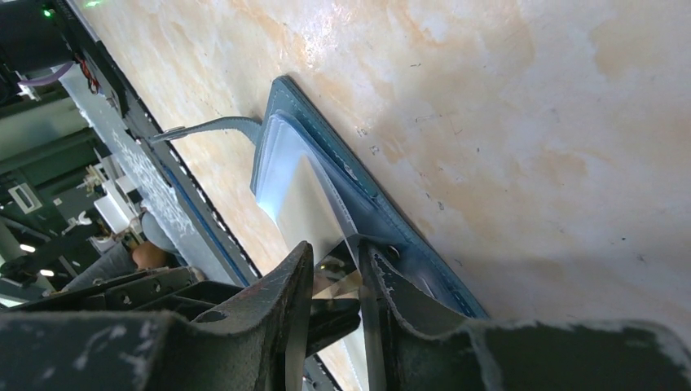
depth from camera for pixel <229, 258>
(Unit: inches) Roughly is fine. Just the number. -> 16
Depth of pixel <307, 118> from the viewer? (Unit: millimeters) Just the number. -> 130
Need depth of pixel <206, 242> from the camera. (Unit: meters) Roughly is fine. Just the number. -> 0.44
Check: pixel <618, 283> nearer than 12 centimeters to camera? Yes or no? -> yes
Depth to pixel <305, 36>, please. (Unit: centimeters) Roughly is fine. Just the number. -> 11
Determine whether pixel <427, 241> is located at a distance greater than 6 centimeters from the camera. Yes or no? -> yes
